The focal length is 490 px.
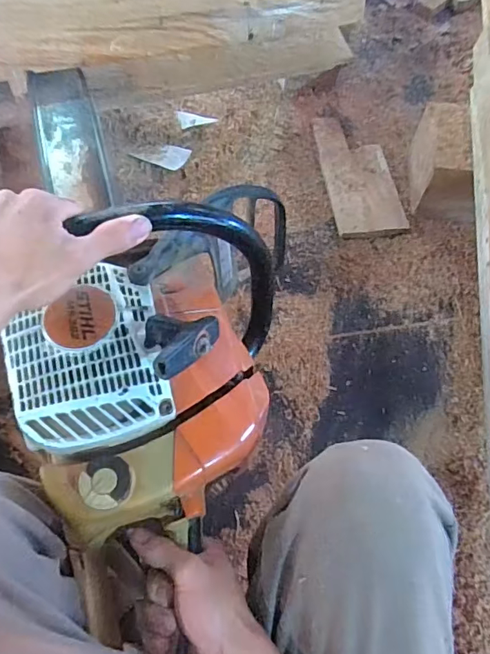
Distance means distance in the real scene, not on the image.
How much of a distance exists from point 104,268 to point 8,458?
527mm

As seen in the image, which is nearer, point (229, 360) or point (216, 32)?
point (229, 360)

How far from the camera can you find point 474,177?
2.995ft

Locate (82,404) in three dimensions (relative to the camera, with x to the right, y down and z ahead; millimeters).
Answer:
(-133, 63, 397)

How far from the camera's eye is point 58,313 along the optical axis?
0.424m

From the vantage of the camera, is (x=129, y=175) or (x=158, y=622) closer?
(x=158, y=622)

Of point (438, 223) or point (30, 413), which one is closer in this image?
point (30, 413)

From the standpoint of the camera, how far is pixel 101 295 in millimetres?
432

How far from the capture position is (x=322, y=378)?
0.902m

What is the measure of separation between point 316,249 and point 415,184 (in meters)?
0.267

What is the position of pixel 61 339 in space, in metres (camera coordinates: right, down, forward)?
(-0.156, 0.011, 0.414)

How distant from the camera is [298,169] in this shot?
111.6 cm

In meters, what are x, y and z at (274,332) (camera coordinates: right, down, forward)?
(0.057, 0.011, 0.938)

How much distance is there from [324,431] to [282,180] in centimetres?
57.2

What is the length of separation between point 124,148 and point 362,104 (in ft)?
1.982

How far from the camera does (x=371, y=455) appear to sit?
394 millimetres

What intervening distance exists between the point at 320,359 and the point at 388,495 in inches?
21.90

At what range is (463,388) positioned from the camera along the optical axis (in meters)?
0.907

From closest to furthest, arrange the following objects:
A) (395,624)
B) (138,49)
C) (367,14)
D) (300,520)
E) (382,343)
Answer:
(395,624) → (300,520) → (138,49) → (382,343) → (367,14)

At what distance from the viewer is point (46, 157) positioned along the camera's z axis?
0.736 meters

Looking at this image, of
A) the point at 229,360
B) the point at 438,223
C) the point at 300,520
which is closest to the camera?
the point at 300,520

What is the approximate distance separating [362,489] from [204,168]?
0.893 m

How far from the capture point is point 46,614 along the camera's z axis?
0.345 meters
